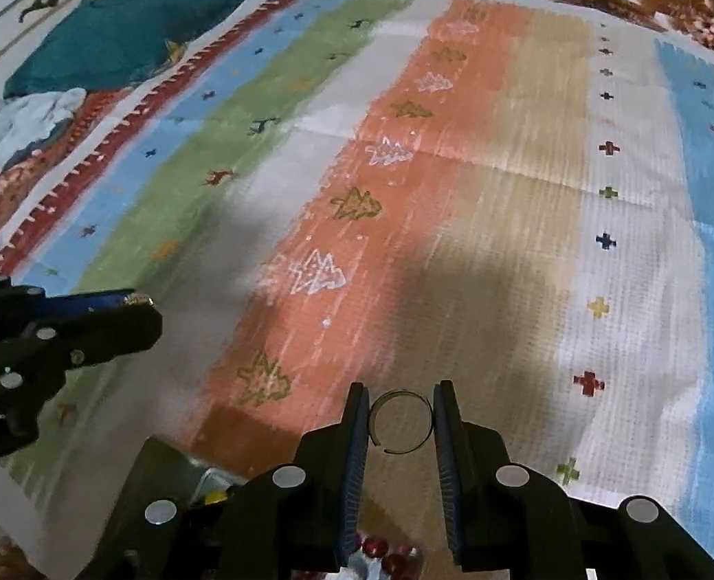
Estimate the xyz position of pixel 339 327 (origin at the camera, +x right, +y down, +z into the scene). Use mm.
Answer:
(-11, 24, 270)

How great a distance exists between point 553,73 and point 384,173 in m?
0.26

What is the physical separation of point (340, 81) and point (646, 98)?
35.3 cm

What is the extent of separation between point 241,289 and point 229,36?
0.52 metres

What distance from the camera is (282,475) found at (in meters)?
0.08

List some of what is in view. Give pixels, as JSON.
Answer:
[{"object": "thin open metal ring", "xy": [403, 422]}]

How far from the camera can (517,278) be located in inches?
10.59

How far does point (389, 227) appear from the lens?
12.12 inches

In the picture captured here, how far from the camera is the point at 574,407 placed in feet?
0.70

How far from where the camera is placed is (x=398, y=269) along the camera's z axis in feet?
0.94

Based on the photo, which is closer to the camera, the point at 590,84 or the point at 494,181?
the point at 494,181

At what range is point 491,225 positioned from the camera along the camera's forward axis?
296mm

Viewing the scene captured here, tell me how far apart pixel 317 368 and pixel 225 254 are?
0.12 meters

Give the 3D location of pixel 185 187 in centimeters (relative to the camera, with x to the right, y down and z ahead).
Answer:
(-16.6, -9.7, 37.3)

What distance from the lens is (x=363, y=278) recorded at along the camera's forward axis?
286 millimetres

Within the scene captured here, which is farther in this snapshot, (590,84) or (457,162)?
(590,84)

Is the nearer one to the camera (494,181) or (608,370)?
(608,370)

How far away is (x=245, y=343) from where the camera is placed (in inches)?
10.77
